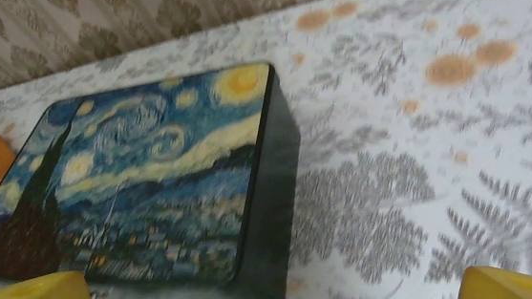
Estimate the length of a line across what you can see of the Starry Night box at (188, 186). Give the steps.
Real size ~ 25.1 cm
Opposite edges: (5, 176), (294, 192)
Size in the image = sqrt((294 - 5)**2 + (192 - 176)**2) = 289 px
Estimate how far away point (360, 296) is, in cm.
25.0
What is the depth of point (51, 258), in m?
0.247
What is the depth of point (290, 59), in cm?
42.2
